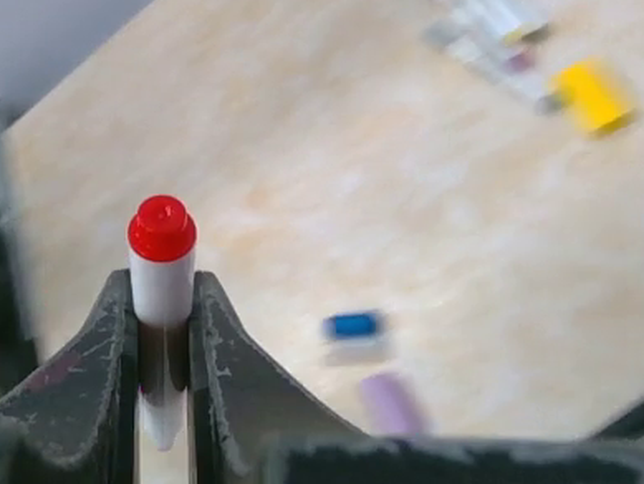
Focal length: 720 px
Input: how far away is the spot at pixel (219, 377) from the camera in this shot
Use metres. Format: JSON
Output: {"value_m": 0.091}
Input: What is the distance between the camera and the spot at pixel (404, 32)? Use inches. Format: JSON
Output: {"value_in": 22.5}
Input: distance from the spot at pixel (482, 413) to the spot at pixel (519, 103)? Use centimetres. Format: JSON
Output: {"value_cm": 20.5}
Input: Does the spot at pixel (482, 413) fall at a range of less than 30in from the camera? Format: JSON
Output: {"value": true}
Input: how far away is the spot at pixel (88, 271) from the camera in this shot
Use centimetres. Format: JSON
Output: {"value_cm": 63.2}
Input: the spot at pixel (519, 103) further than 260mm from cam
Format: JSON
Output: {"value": true}
